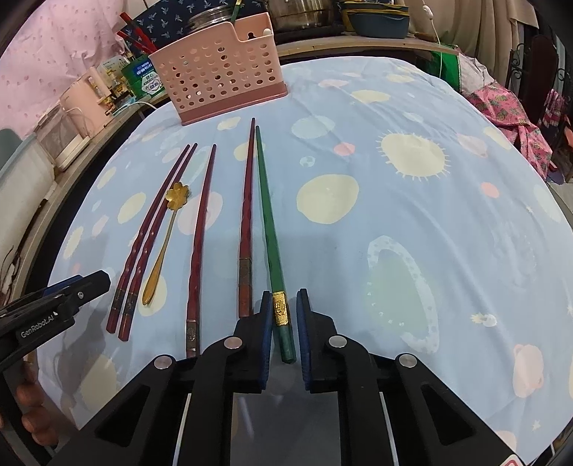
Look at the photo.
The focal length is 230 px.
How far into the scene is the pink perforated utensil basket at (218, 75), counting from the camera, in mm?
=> I'd say 268 mm.
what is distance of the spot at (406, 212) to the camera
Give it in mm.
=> Its depth is about 140 mm.
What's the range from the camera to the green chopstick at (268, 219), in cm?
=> Close to 16.1 cm.
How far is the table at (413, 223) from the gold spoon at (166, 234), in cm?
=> About 19.5 cm apart.
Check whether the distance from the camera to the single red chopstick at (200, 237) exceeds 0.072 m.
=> Yes
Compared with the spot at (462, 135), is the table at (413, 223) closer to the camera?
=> Yes
